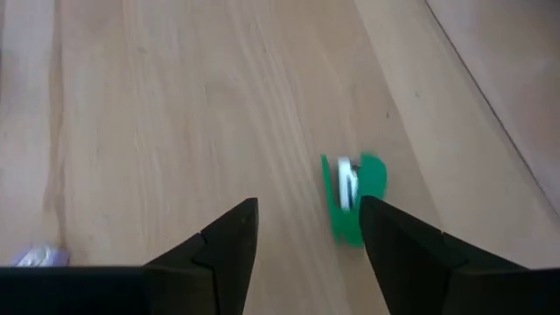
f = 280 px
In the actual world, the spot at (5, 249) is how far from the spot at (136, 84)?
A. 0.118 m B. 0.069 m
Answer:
A
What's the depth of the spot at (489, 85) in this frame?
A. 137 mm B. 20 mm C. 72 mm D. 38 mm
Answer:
A
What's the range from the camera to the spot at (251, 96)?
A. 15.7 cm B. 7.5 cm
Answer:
A
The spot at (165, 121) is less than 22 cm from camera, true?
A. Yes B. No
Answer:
A
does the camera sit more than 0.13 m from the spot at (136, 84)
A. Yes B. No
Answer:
A
